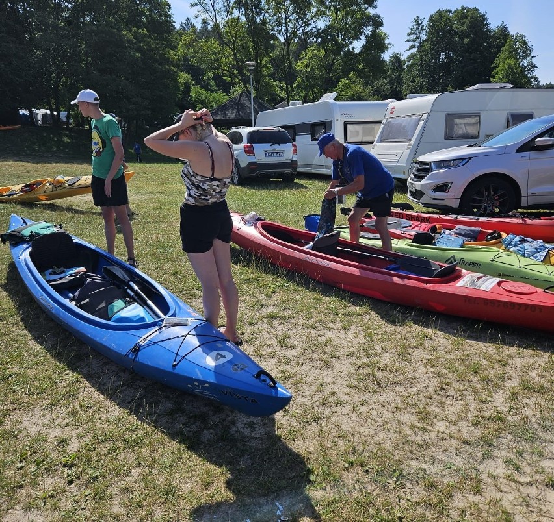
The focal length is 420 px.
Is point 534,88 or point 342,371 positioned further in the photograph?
point 534,88

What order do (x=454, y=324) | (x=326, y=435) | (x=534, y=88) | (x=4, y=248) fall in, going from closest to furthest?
1. (x=326, y=435)
2. (x=454, y=324)
3. (x=4, y=248)
4. (x=534, y=88)

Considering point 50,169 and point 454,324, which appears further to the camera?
point 50,169

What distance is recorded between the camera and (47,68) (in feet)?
82.4

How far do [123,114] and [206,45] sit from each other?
11310 millimetres

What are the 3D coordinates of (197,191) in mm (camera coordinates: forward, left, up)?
(2719, 512, 449)

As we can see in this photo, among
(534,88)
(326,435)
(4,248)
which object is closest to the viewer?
(326,435)

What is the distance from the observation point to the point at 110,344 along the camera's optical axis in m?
3.18

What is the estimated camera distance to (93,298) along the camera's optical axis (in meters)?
3.88

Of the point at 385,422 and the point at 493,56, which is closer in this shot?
the point at 385,422

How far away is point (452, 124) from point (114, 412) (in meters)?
10.3

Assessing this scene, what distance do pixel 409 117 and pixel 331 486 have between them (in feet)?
34.2

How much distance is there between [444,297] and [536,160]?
5.09 metres

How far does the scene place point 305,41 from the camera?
33.9 meters

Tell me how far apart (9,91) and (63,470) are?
93.2 feet

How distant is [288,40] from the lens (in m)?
33.8

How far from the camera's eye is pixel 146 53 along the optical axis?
2748cm

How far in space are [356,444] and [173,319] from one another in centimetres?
157

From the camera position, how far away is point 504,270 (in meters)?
4.51

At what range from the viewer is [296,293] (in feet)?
15.7

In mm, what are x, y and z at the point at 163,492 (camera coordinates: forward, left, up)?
(2242, 602, -1229)

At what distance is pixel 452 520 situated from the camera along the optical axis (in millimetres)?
2062

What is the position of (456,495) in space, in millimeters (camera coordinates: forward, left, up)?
(2201, -936, -1220)
